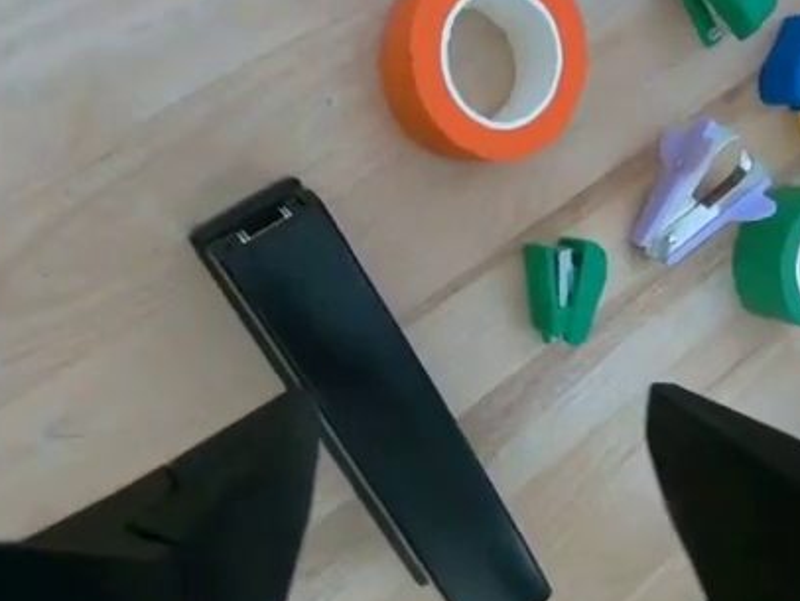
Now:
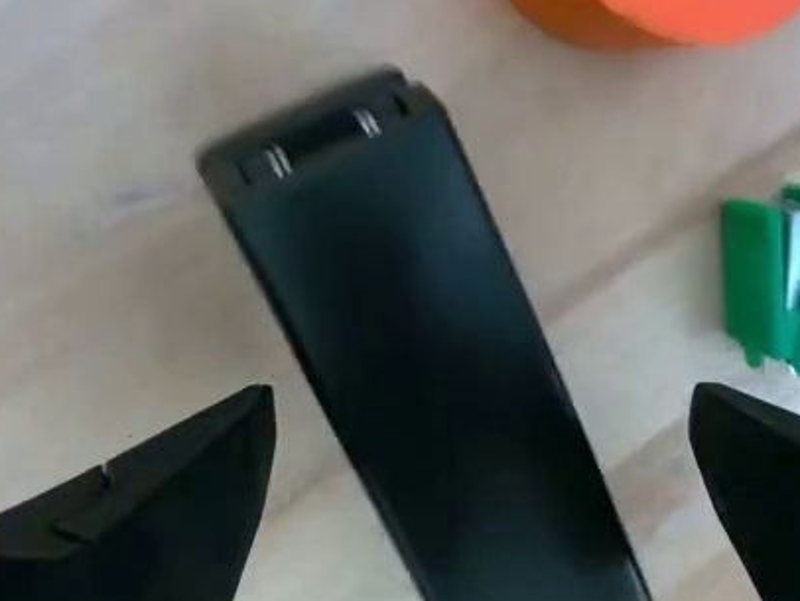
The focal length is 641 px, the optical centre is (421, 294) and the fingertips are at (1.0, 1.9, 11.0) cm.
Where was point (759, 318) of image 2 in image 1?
[545, 312]
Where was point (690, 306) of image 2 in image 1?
[509, 306]
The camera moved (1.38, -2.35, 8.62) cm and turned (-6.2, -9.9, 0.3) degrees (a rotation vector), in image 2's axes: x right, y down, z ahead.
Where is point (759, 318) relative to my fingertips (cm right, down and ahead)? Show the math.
In image 1: (545, 312)
Lens distortion: small
Corrected for the turn = (545, 312) rotated by (6.2, 9.9, -0.3) degrees = (666, 241)
Parallax in x = 666 - 759 = -93 px
Pixels from centre = 666 - 421 = 245 px
Depth = (focal length × move right - pixels from centre × move ahead) / parallax = (641 × 1.38 - 245 × 8.62) / (-93) = (884.58 - 2111.9) / (-93) = -1227.32 / (-93) = 13.2 cm
Right of the camera = (x - centre x) × depth / focal length = (759 - 421) × 13.2 / 641 = 7.0 cm
Down from the camera = (y - centre y) × depth / focal length = (318 - 294) × 13.2 / 641 = 0.5 cm
Offset = (right, down, depth) - fingertips = (7.0, 0.5, 13.2) - (1.0, 1.9, 11.0) = (6.0, -1.4, 2.2) cm
Would closing now pinch that exact spot? no
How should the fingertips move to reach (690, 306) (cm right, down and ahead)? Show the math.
In image 1: (509, 306)
Lens distortion: small
Corrected for the turn = (509, 306) rotated by (6.2, 9.9, -0.3) degrees = (626, 235)
Parallax in y = 235 - 306 = -71 px
Pixels from centre = 235 - 294 = -59 px
Depth = (focal length × move down - pixels from centre × move ahead) / parallax = (641 × (-2.35) - (-59) × 8.62) / (-71) = (-1506.35 - (-508.58)) / (-71) = -997.77 / (-71) = 14.1 cm
Right of the camera = (x - centre x) × depth / focal length = (690 - 421) × 14.1 / 641 = 5.9 cm
Down from the camera = (y - centre y) × depth / focal length = (306 - 294) × 14.1 / 641 = 0.3 cm
Offset = (right, down, depth) - fingertips = (5.9, 0.3, 14.1) - (1.0, 1.9, 11.0) = (4.9, -1.6, 3.1) cm
Would closing now pinch that exact spot? no
